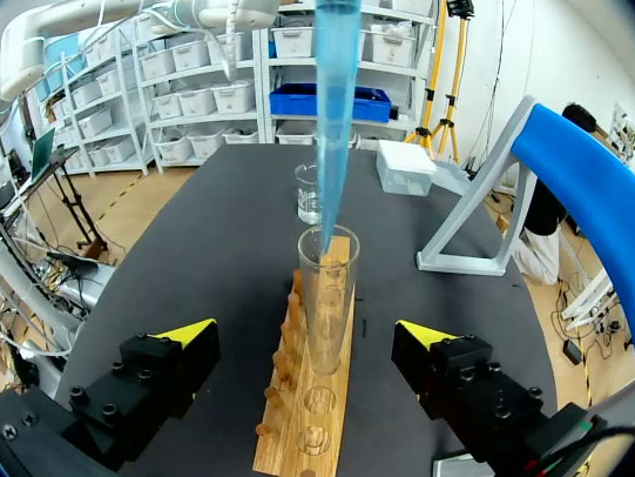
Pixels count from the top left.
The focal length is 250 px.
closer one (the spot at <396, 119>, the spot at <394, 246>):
spot at <394, 246>
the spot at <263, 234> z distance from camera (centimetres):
39
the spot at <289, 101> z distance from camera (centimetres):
154
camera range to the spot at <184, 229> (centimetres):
39
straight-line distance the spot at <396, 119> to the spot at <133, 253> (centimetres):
183
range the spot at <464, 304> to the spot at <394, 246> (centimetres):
14
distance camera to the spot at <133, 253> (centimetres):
34
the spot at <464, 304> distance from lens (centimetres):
29
